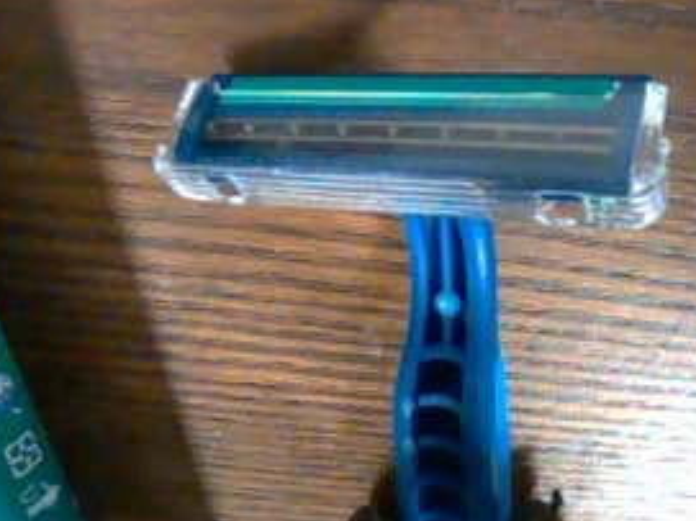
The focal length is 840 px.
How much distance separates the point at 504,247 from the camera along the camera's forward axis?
88mm

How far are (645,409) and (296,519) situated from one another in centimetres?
4.3

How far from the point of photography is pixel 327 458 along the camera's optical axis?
0.096 m

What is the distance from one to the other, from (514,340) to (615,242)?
0.61 inches

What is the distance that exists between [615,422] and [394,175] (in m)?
0.044

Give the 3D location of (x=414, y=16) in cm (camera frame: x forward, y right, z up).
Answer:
(8.2, 0.7, 2.4)

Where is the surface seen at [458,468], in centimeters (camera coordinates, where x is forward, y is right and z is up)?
(8.8, 1.2, -2.2)

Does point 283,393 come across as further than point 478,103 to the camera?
Yes

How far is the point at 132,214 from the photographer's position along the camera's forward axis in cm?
8.9

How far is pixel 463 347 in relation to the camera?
0.283 ft

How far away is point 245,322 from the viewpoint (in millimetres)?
92

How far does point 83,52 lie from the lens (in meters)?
0.084

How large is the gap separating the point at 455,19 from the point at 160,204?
35 mm

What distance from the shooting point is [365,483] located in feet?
0.319

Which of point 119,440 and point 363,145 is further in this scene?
point 119,440

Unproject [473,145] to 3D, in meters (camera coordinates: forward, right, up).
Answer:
(0.071, 0.011, 0.010)

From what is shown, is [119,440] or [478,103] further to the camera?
[119,440]

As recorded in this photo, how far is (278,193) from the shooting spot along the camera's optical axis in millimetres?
78

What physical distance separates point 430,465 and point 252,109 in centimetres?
4.1

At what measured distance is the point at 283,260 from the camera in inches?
3.53

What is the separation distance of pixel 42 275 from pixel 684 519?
3.09 inches
